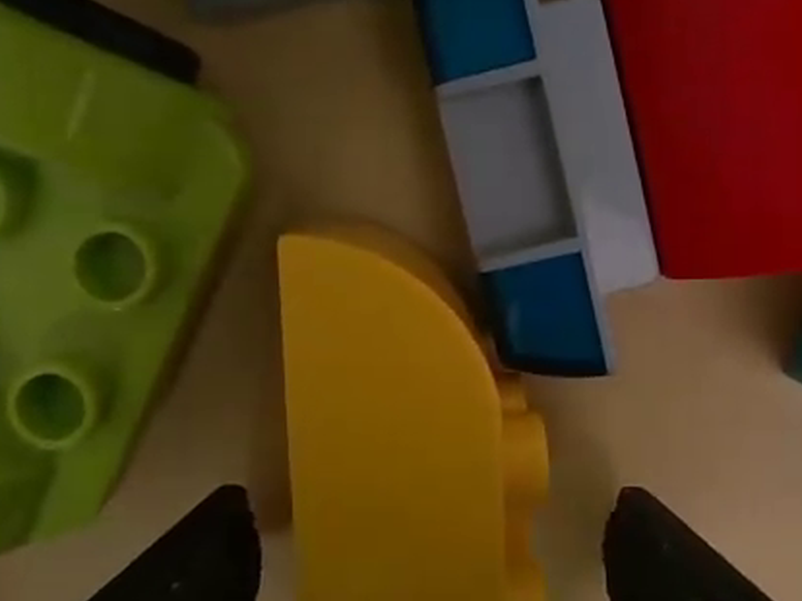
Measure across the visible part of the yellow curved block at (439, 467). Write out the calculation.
Actual size ≈ 2.4 cm
Endpoints: (290, 475), (549, 462)
Size in pixels = √((549 - 290)² + (475 - 462)²) = 259 px
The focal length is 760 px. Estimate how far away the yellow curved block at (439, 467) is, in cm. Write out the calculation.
Distance from the camera = focal length · actual size / size in pixels = 760 · 2.4 / 259 = 7.0 cm
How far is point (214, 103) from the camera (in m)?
0.077
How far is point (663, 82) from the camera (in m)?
0.077
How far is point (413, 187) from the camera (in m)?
0.097
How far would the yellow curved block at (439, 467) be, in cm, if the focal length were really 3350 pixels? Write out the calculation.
Distance from the camera = focal length · actual size / size in pixels = 3350 · 2.4 / 259 = 31.0 cm
